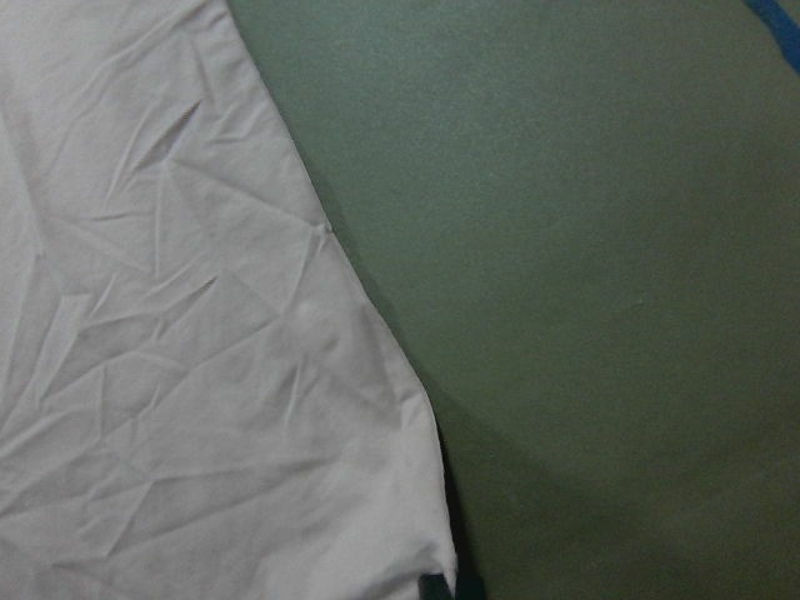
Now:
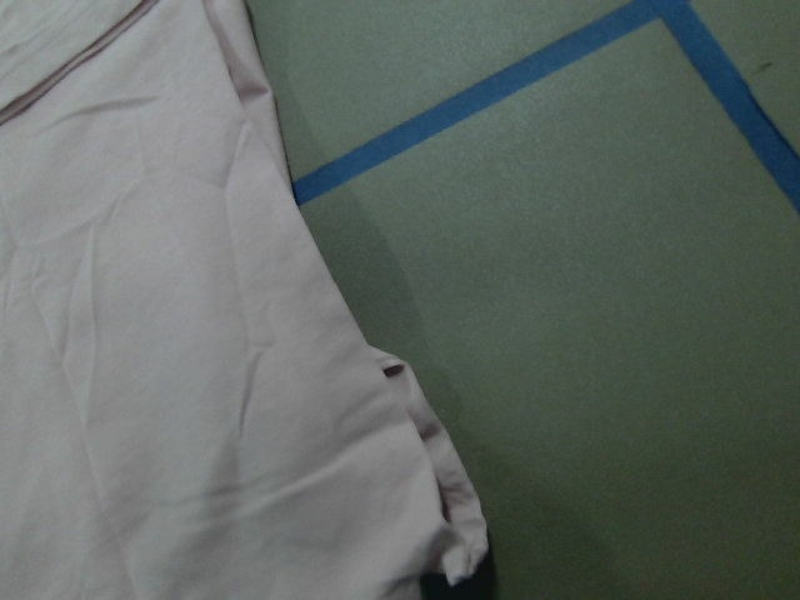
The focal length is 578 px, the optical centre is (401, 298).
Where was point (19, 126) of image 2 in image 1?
out of view
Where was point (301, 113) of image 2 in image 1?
out of view
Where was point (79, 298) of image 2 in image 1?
out of view
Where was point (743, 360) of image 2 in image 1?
out of view
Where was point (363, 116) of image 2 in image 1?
out of view
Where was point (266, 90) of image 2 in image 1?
out of view
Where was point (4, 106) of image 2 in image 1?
out of view
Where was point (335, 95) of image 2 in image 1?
out of view
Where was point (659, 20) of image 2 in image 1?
out of view
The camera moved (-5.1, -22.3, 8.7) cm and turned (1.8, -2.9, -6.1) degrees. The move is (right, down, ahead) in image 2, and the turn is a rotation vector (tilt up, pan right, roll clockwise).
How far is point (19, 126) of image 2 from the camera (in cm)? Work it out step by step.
Match in image 1: out of view, so can't triangulate
Depth ≈ 25.2 cm
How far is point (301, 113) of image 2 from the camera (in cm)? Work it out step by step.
Match in image 1: out of view, so can't triangulate
Depth ≈ 21.7 cm
